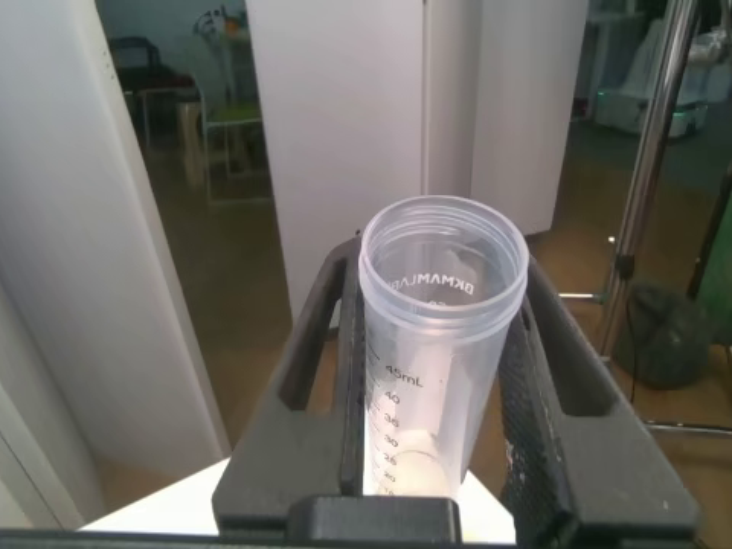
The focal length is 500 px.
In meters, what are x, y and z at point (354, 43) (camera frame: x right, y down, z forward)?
(-0.024, -0.510, 1.098)

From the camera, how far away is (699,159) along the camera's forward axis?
9.191 feet

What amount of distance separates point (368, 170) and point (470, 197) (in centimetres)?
59.3

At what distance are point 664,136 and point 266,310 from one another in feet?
4.265

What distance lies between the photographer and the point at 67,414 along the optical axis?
1.014 m

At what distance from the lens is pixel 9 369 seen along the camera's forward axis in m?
0.731

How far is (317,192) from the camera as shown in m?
1.262

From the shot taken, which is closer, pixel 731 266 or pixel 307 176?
pixel 307 176

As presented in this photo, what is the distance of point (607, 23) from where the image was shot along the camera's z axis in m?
3.331

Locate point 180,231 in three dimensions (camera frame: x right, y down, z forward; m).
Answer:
(-0.815, -0.191, 2.219)

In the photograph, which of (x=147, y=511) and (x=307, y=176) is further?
(x=307, y=176)

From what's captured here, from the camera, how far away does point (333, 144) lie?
47.65 inches

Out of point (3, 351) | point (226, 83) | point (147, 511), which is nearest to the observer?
point (147, 511)

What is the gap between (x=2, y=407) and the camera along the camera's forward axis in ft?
2.246

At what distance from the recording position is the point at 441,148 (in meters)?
1.352

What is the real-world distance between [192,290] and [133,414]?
850mm

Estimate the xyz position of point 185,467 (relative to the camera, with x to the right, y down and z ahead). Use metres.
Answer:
(-0.396, 0.424, 1.094)

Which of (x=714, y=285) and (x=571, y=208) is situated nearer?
(x=714, y=285)

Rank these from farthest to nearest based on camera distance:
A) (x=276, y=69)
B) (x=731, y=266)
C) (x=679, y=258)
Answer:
(x=679, y=258)
(x=731, y=266)
(x=276, y=69)

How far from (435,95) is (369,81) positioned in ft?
0.598

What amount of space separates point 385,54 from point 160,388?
2.824 ft

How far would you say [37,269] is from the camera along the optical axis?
853 millimetres

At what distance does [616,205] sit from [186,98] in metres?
2.425
